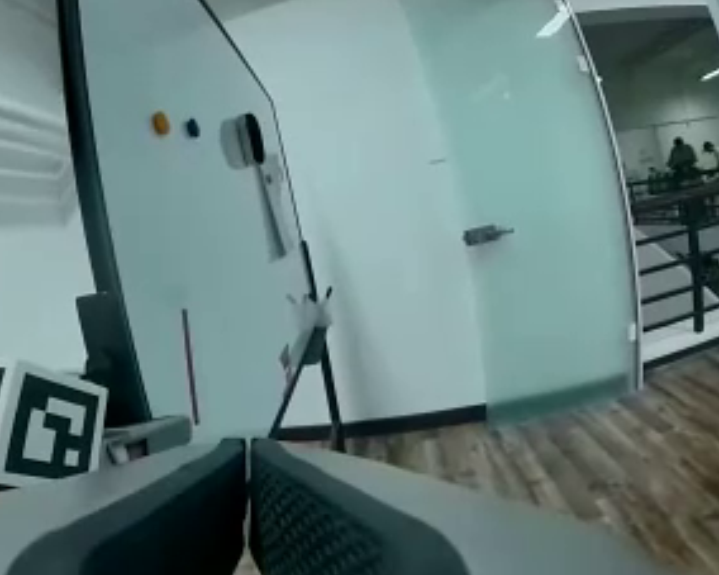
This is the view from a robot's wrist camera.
From the viewpoint of this shot, is the point at 421,302 under 0.88 meters away? -> nope
In this picture, how far from the camera is the point at 575,39? Roughly is fine. -> roughly 1.8 meters
which is deeper the point at 416,226 or the point at 206,244 -> the point at 416,226
Give me the depth of the point at 332,274. Roughly is fine. -> roughly 2.0 meters
What's the camera depth reading for the point at 343,181? Roughly is fine. -> roughly 1.9 meters
